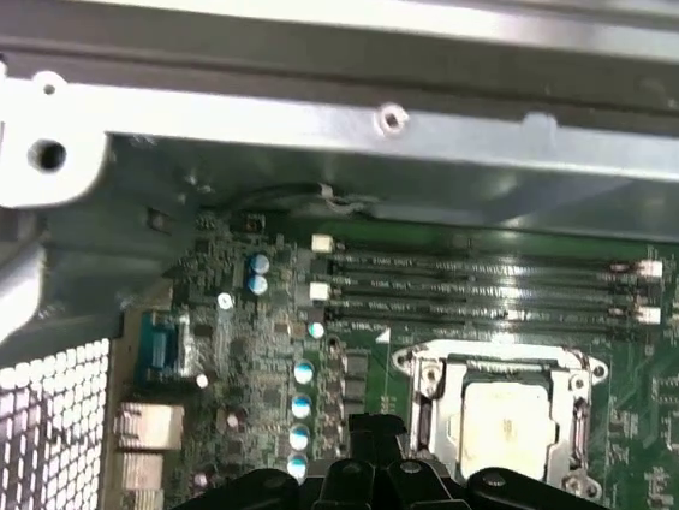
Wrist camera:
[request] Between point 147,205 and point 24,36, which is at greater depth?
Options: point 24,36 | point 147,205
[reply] point 147,205
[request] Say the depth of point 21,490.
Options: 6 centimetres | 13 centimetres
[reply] 13 centimetres
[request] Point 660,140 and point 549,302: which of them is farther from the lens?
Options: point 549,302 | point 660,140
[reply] point 549,302
